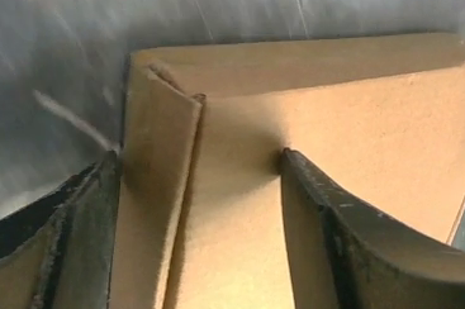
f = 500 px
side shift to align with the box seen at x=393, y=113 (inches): right by 2.9
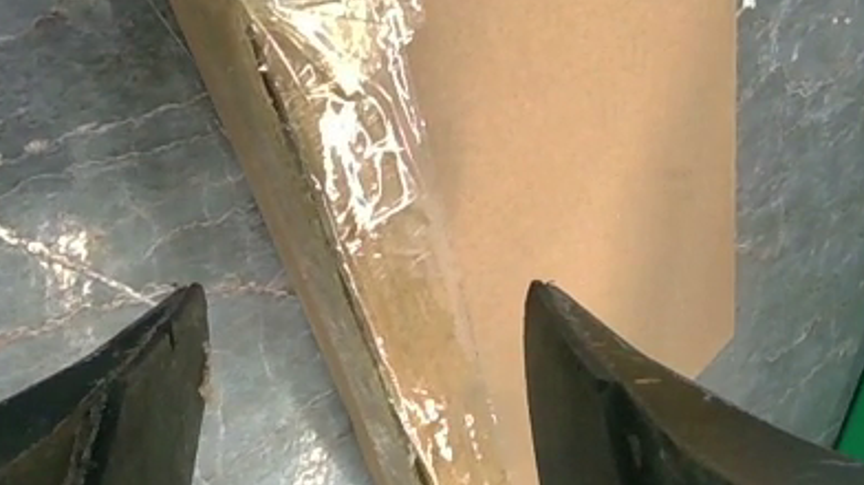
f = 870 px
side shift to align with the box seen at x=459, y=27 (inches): right by 0.7
